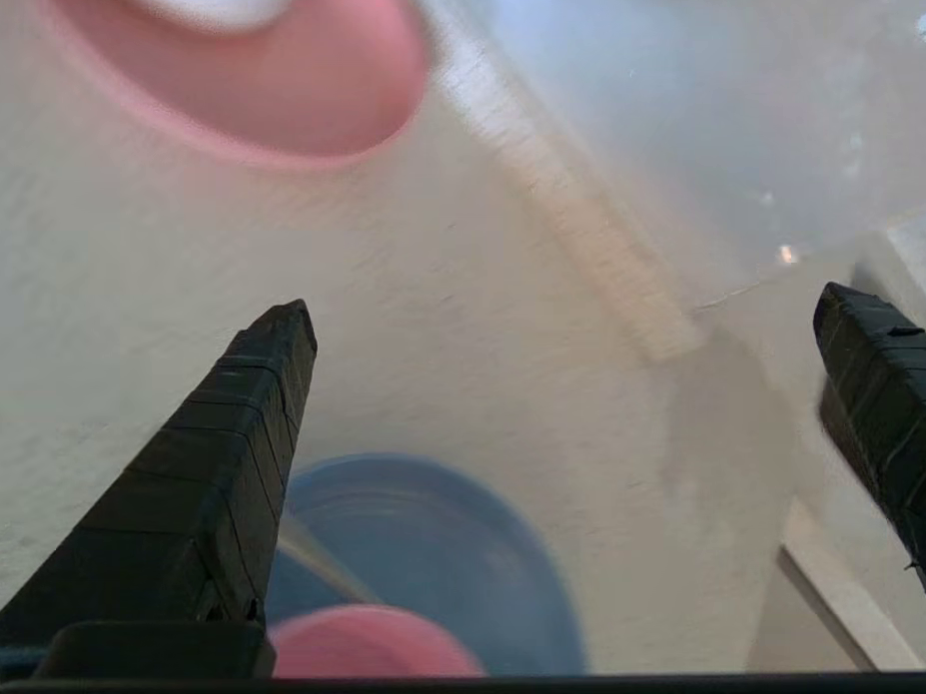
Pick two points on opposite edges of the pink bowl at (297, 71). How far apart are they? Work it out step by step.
Actual size ≈ 16.6 cm
Edges: (87, 71), (428, 71)
Size in the image = 428 − 87 = 341 px
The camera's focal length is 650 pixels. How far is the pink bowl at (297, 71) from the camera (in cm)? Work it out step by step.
Distance from the camera = focal length × actual size ÷ size in the image = 650 × 16.6 ÷ 341 = 31.6 cm
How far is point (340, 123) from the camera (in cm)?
32.4
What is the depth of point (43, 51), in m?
0.26
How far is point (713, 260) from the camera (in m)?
0.39
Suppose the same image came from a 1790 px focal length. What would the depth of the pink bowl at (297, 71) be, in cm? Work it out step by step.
Distance from the camera = focal length × actual size ÷ size in the image = 1790 × 16.6 ÷ 341 = 87.1 cm
